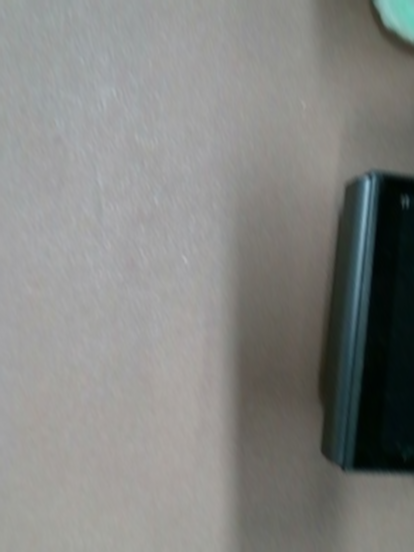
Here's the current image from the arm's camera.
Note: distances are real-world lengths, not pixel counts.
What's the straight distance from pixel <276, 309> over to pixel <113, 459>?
5.9 cm
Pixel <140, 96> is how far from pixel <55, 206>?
3.7 cm
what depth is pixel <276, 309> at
14.8 cm
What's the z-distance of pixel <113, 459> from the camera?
14.5 cm
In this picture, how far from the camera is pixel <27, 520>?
14.3 cm
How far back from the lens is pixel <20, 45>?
14.9 cm
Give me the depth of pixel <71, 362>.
14.6 cm
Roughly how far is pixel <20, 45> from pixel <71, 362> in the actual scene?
8.5 cm
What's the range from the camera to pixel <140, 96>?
14.9 cm
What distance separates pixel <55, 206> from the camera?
14.7 cm
